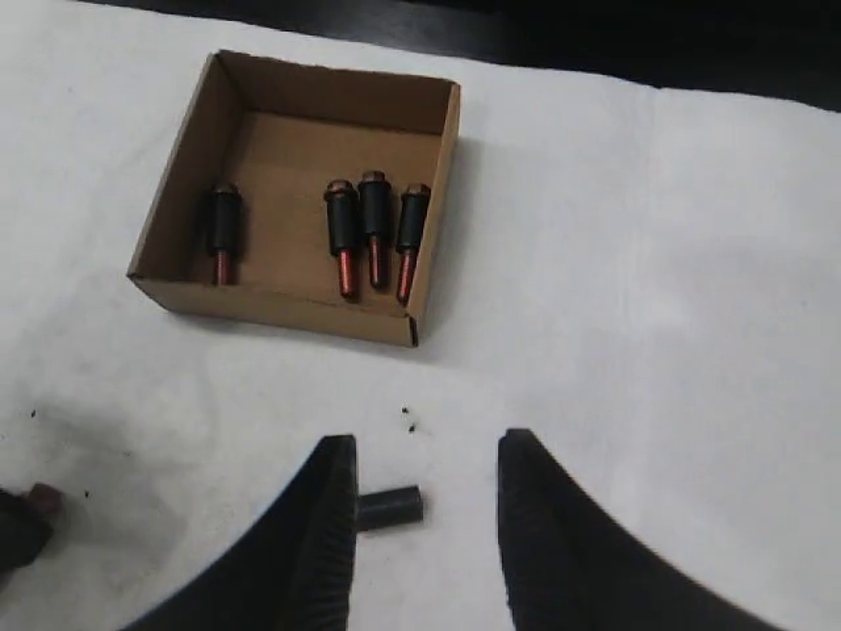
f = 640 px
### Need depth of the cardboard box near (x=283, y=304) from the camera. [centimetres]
About 32 cm.

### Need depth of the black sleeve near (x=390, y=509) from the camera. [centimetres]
About 31 cm.

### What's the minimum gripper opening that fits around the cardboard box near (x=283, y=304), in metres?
About 0.15 m.

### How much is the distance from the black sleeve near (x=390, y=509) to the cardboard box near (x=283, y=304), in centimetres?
About 11 cm.

